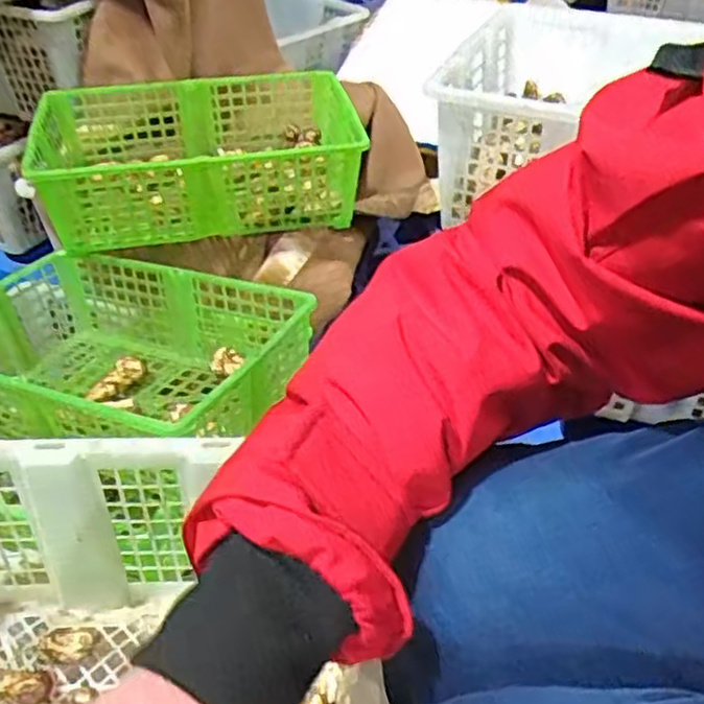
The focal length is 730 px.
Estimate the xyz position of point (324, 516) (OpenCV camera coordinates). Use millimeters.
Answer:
(-10, 62, 273)

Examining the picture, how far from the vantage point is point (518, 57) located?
2.976ft

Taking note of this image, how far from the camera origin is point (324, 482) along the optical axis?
0.28 metres

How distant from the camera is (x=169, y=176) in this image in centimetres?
71.9

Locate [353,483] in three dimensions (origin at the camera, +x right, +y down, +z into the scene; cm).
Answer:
(0.1, 5.3, 29.2)

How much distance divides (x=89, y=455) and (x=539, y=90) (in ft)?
2.27

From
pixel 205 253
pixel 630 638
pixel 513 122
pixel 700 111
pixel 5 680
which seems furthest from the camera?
pixel 205 253

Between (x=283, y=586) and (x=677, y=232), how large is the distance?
200mm

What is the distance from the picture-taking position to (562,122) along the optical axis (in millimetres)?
688

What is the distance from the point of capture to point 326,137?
0.88 m

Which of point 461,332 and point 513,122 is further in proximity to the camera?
point 513,122

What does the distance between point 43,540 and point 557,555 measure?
1.312 ft

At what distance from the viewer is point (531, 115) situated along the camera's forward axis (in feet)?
2.25

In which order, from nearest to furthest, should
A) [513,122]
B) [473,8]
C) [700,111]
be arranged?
[700,111] → [513,122] → [473,8]

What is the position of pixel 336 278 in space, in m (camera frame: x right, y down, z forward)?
(-0.017, -0.084, 0.829)

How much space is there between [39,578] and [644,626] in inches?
18.64

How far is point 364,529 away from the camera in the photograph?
291 mm

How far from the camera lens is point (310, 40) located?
1.32 meters

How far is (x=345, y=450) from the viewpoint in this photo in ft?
0.96

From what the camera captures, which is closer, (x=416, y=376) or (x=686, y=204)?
(x=686, y=204)

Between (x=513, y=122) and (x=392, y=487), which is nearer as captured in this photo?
(x=392, y=487)

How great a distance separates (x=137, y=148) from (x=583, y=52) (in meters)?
0.56

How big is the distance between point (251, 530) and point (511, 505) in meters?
0.12
